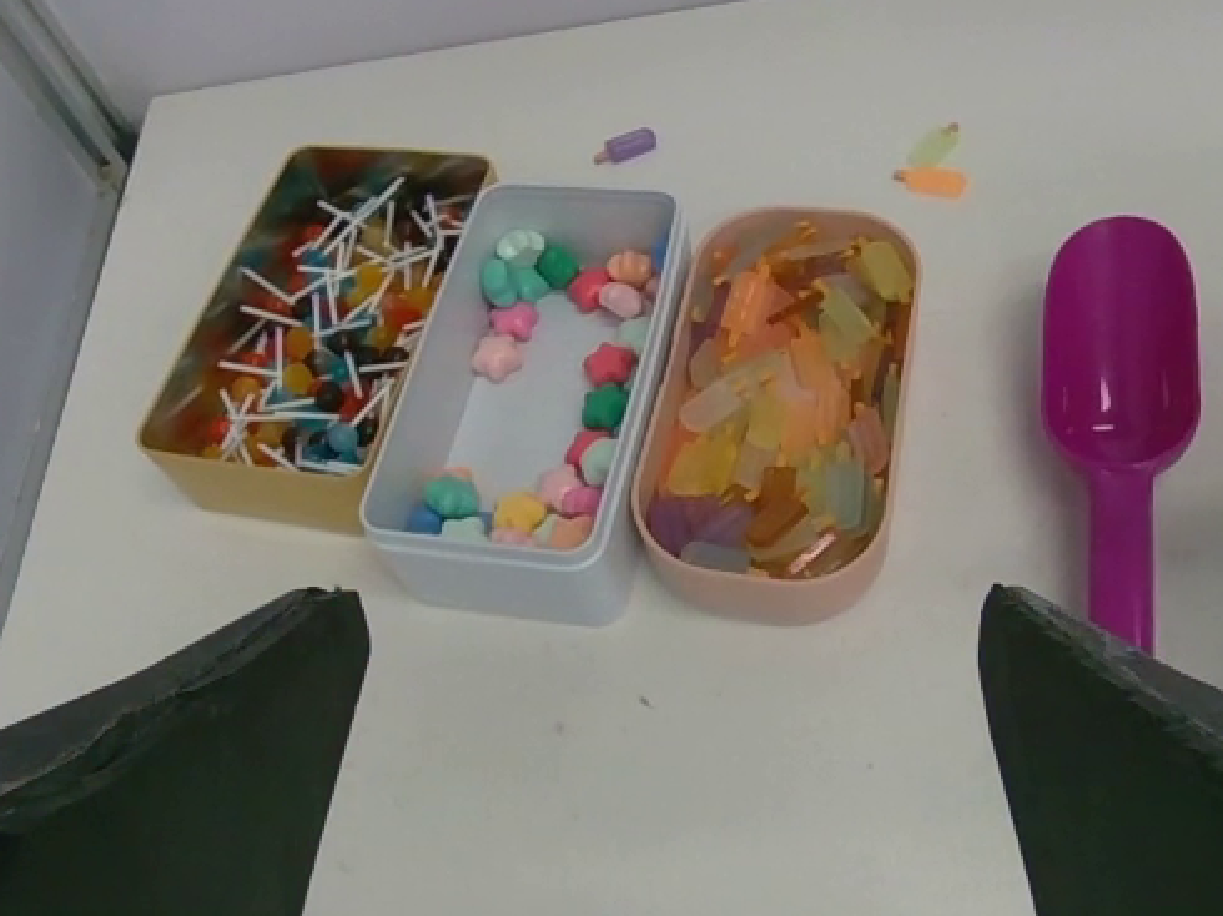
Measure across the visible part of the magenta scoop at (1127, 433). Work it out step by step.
Physical span ≈ 5.4 cm
Endpoints: (1045, 431), (1193, 436)
Span in pixels = sqrt((1193 - 1045)^2 + (436 - 431)^2) = 148 px
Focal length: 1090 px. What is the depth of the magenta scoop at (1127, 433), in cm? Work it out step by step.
Depth = focal length * physical span / span in pixels = 1090 * 5.4 / 148 = 39.8 cm
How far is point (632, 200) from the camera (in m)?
0.499
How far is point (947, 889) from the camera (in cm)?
37.8
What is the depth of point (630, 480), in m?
0.430
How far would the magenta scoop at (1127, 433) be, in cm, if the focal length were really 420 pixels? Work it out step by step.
Depth = focal length * physical span / span in pixels = 420 * 5.4 / 148 = 15.3 cm
